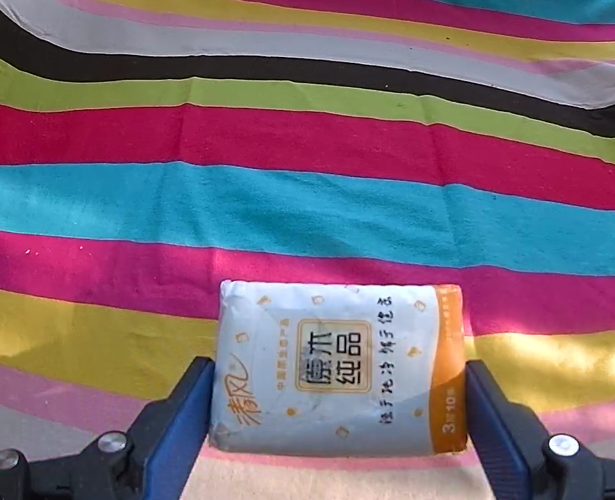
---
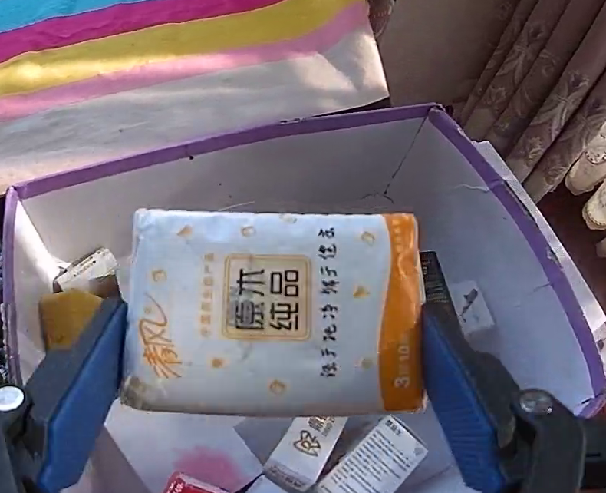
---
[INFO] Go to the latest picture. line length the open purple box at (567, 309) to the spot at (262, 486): 216 mm
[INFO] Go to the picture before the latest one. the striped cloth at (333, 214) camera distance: 235 mm
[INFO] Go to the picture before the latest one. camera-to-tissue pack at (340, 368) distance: 104 mm
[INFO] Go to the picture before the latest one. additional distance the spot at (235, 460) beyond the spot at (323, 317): 48 mm
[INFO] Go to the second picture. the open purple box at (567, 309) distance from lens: 272 mm
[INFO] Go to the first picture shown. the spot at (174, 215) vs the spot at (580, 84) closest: The spot at (174, 215)
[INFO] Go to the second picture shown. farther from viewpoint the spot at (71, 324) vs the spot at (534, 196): The spot at (534, 196)
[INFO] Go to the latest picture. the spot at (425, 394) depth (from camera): 112 mm
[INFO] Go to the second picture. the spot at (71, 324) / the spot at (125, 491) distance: 108 mm
